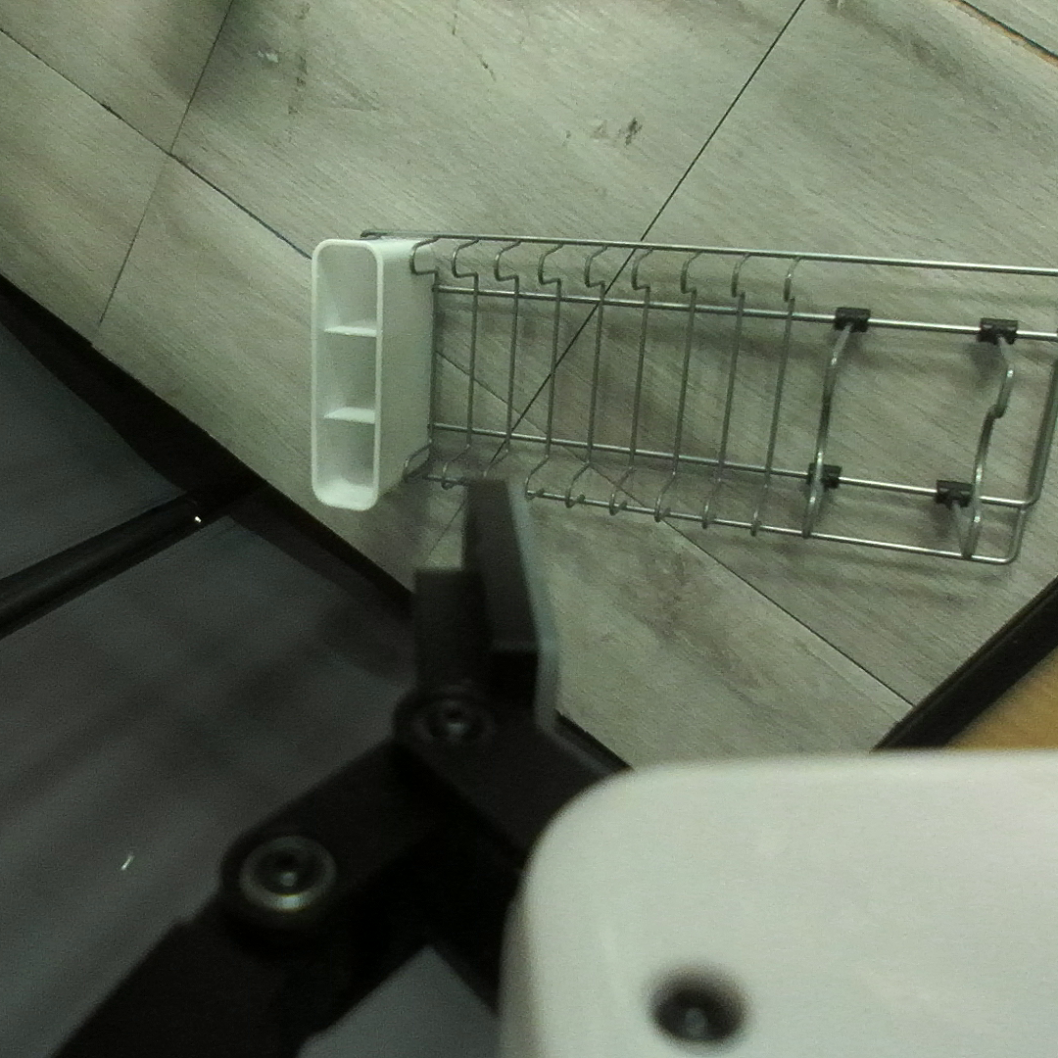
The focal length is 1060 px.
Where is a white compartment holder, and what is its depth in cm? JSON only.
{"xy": [371, 310], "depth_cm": 61.5}
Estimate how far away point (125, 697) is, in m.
0.65
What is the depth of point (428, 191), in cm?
66.4
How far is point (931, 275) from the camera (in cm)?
56.2
